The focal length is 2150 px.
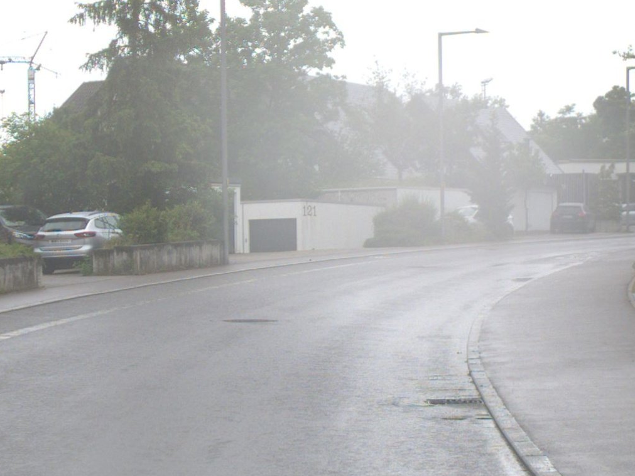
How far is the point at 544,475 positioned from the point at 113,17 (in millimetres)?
46577

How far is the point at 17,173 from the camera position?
202 feet

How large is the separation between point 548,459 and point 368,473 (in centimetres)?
130

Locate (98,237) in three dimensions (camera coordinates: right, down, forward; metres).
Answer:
(-5.33, -0.01, 52.27)

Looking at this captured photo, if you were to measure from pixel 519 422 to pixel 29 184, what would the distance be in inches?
1786

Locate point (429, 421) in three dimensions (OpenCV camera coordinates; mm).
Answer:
(941, 1529, 18078)

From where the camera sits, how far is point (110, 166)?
5674 centimetres

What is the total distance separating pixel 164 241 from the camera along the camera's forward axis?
5154 cm

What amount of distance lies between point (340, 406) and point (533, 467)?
4834mm

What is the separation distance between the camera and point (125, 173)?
2255 inches

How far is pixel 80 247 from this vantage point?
5231 centimetres

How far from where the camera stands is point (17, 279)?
39538mm

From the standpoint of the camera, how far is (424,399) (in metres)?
20.0

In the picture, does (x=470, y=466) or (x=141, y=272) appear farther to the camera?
(x=141, y=272)

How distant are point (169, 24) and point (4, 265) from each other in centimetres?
2151

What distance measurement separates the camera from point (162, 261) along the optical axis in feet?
166

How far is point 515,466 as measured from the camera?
14.5 metres

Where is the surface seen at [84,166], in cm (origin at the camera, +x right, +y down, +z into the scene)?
(-643, -196, 5916)

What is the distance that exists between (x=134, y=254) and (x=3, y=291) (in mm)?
11202
